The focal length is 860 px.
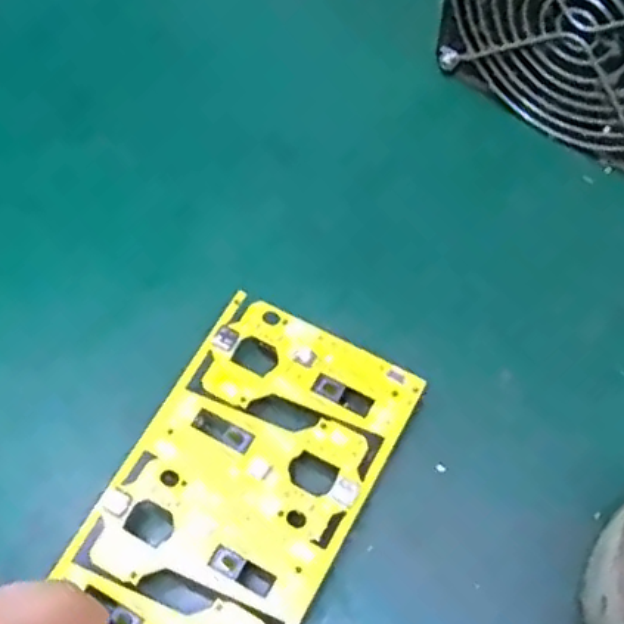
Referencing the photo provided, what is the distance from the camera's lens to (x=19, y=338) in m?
0.342

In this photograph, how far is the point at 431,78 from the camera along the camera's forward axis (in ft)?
1.315

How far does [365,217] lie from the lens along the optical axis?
36.3 centimetres

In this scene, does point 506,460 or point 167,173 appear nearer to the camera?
point 506,460

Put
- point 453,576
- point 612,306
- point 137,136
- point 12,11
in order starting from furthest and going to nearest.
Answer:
point 12,11 > point 137,136 > point 612,306 > point 453,576

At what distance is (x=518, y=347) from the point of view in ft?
1.094

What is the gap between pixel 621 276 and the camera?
34.8 cm

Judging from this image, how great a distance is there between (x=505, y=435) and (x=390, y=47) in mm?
204

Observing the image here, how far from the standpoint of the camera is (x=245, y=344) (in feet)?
1.040

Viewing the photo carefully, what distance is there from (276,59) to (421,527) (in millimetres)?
228

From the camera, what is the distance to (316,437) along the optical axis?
300 millimetres

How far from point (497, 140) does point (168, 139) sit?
0.146m

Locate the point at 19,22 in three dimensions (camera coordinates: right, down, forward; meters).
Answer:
(-0.146, -0.145, 0.426)

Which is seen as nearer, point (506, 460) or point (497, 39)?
point (506, 460)

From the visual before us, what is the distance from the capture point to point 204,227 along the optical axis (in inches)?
14.10

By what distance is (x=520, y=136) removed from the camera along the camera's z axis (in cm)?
37.9

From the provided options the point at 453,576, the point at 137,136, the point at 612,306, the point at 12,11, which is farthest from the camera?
the point at 12,11

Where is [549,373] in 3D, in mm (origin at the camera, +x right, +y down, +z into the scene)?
(90, 24, 328)

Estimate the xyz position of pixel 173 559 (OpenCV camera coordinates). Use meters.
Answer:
(-0.046, 0.082, 0.283)

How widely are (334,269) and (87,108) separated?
0.143m

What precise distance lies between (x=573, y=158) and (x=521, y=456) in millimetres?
138

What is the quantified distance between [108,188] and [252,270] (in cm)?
7.9
